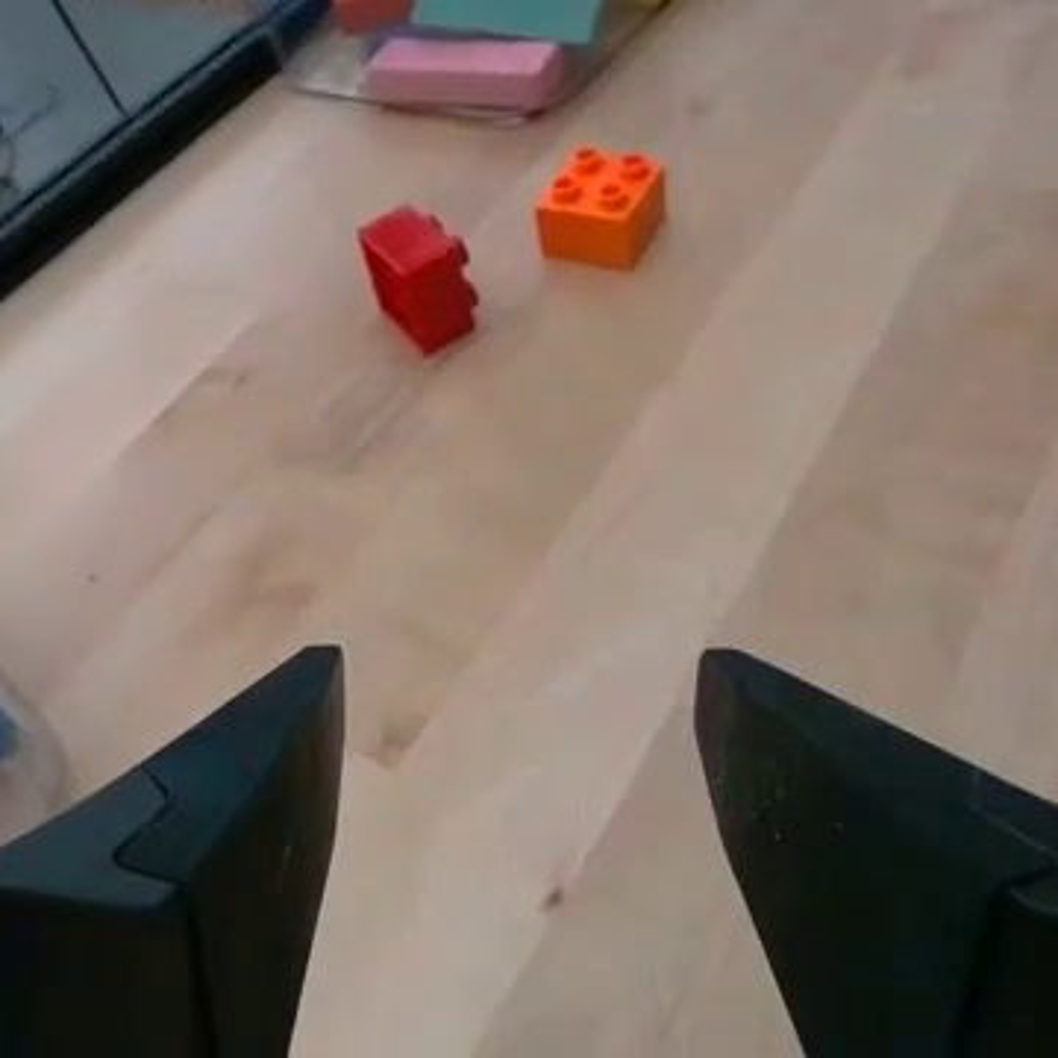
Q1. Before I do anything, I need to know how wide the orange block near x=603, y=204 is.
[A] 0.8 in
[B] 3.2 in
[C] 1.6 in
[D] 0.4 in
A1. [C] 1.6 in

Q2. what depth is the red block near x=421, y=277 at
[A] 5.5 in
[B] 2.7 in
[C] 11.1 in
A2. [C] 11.1 in

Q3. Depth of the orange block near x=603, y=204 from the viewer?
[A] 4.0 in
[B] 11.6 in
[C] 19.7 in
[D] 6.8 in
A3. [B] 11.6 in

